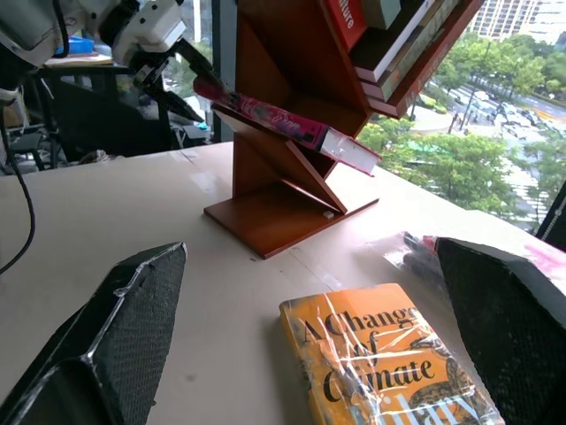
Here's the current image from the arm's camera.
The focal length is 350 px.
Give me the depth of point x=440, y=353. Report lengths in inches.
It's about 13.0 in away.
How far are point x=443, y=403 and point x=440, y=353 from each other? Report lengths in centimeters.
Looks like 5.4 cm.
